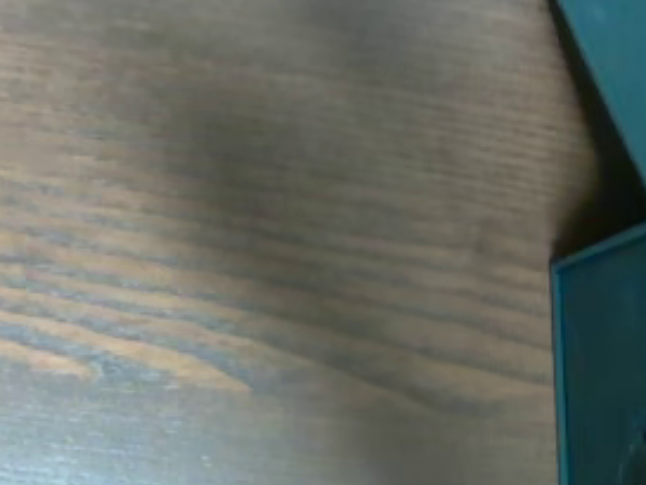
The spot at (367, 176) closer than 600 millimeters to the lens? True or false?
True
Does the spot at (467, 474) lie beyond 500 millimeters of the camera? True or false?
False
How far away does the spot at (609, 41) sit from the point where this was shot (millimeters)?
336 millimeters
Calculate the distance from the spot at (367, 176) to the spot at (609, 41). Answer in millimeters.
118 millimeters
